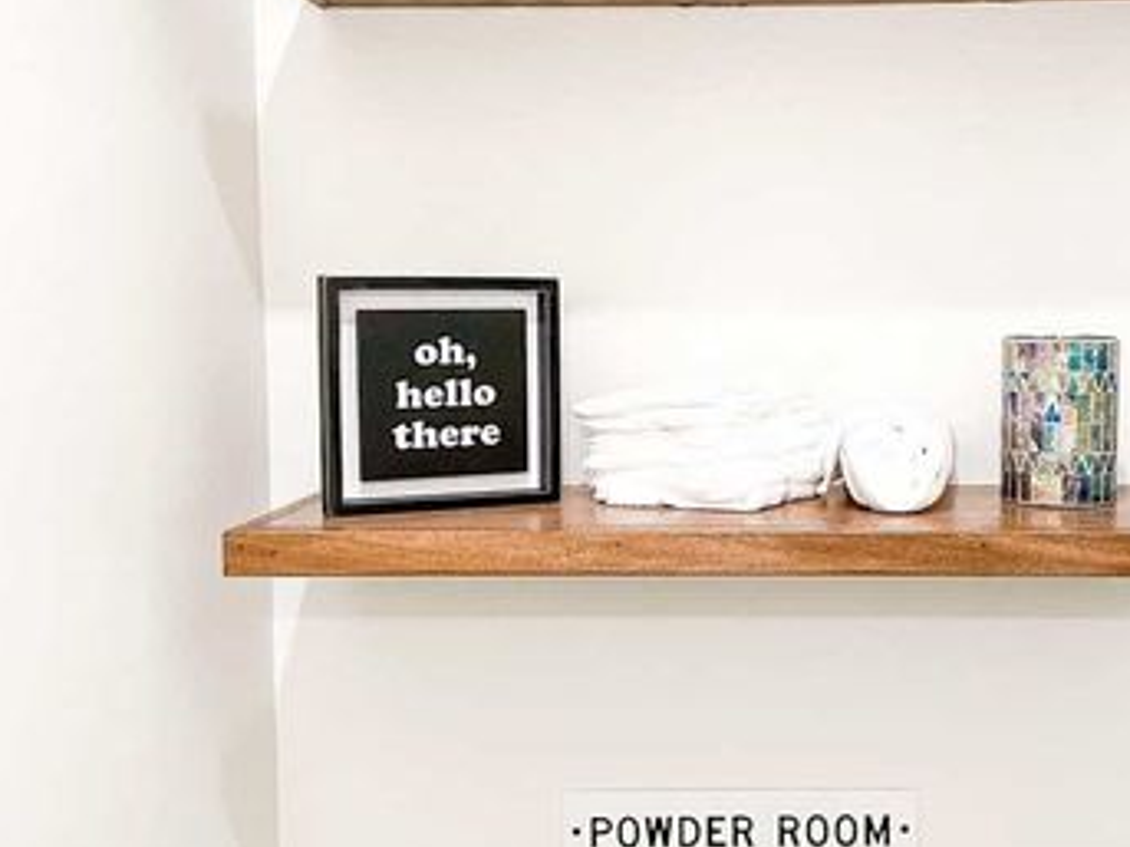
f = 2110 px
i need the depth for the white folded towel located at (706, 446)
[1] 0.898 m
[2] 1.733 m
[2]
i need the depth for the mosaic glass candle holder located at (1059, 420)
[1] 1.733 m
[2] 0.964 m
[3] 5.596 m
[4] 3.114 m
[1]
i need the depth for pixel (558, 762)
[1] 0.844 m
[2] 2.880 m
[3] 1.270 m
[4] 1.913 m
[4]
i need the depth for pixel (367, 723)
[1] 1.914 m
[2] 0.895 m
[1]
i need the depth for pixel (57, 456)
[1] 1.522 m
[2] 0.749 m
[1]
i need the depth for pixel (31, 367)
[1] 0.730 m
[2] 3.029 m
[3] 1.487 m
[3]
